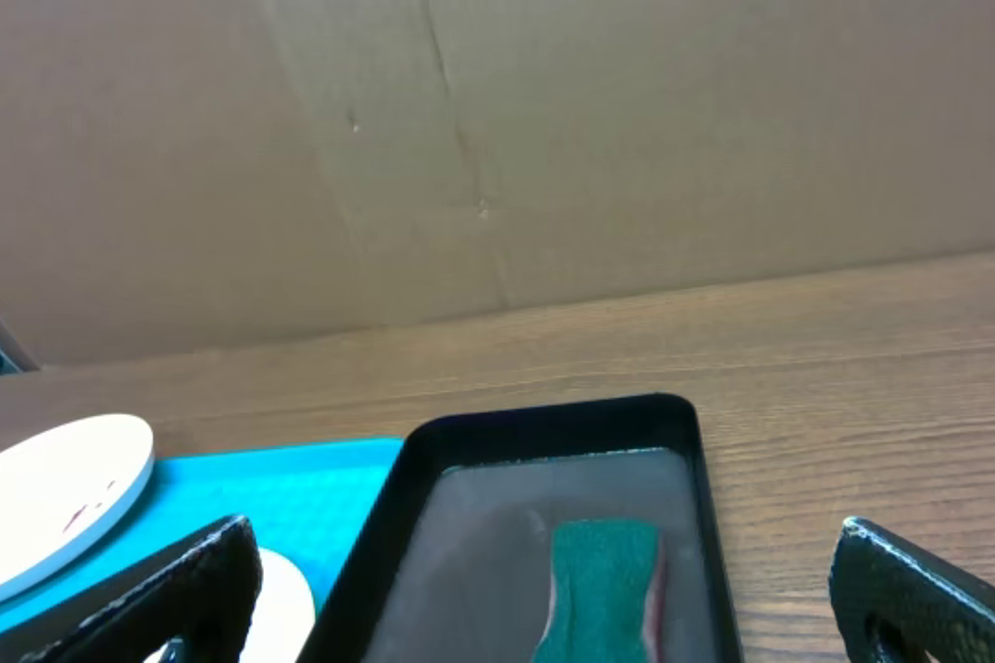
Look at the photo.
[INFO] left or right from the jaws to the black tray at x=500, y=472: Left.
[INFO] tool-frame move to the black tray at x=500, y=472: 3.0 cm to the left, 18.4 cm down and 25.5 cm forward.
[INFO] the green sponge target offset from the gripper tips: 3.0 cm to the right, 14.5 cm down and 14.5 cm forward.
